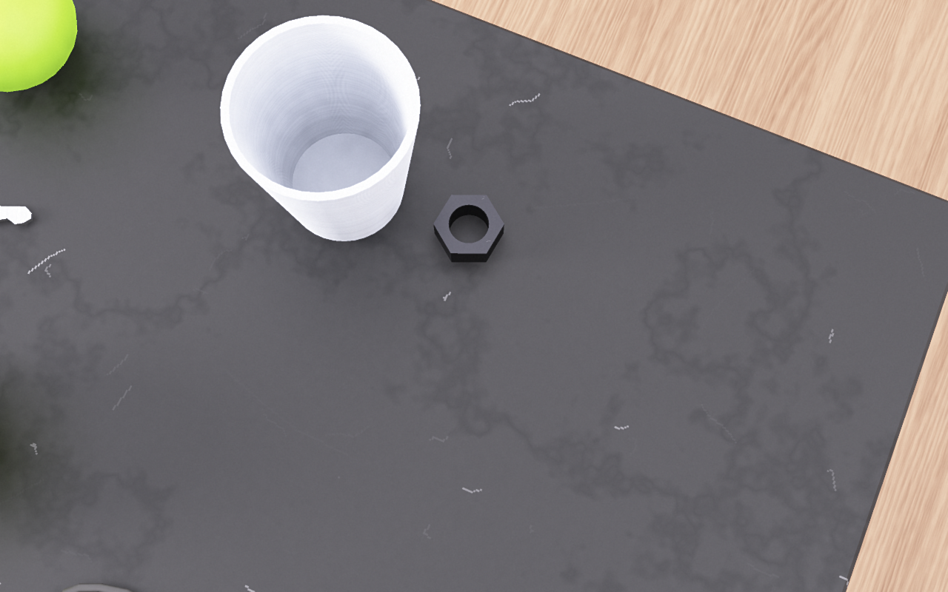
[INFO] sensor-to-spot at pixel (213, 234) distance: 50.0 cm.
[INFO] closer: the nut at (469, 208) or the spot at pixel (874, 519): The nut at (469, 208).
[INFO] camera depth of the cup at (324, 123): 49.7 cm.
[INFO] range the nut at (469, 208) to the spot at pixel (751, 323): 12.8 cm.
